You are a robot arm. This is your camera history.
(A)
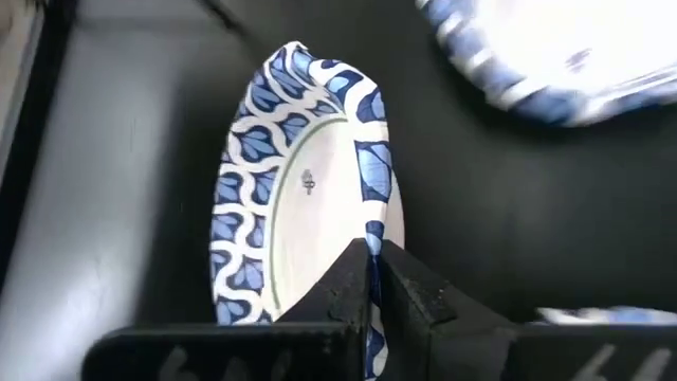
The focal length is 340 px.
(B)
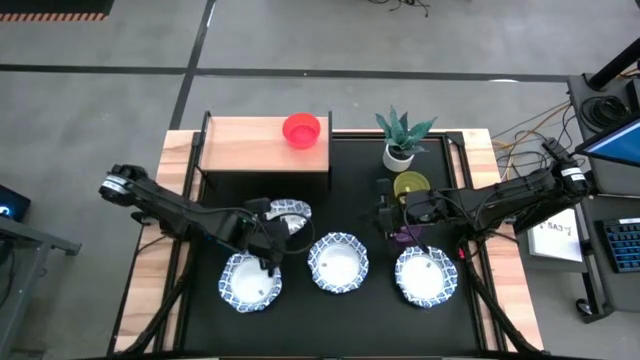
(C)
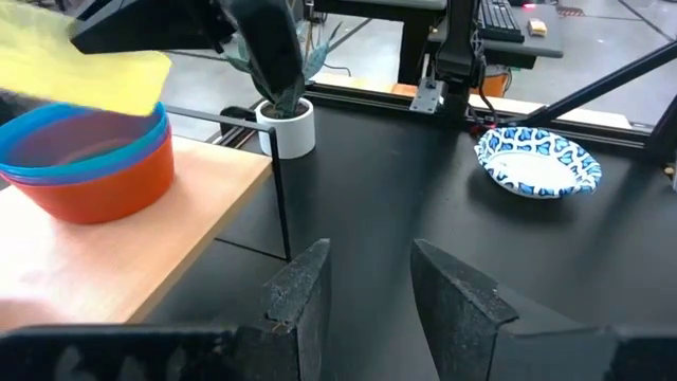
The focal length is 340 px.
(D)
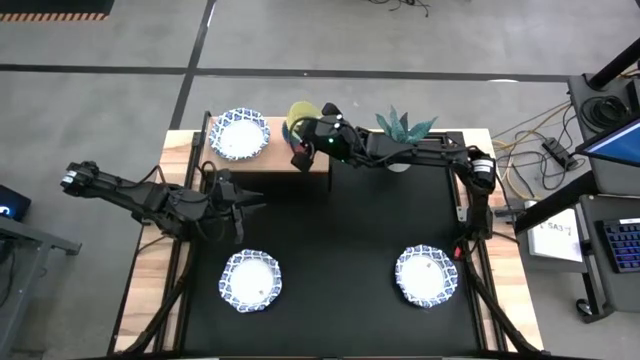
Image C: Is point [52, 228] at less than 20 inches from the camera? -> yep
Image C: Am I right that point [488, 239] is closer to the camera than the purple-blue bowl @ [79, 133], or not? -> nope
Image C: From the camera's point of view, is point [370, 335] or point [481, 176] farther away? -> Of the two, point [481, 176] and point [370, 335], the farther is point [481, 176].
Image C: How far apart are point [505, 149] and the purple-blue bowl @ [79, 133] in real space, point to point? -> As the crow flies, point [505, 149] to the purple-blue bowl @ [79, 133] is 24.5 inches.
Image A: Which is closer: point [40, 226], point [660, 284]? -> Of point [40, 226] and point [660, 284], the shallower in depth is point [660, 284].
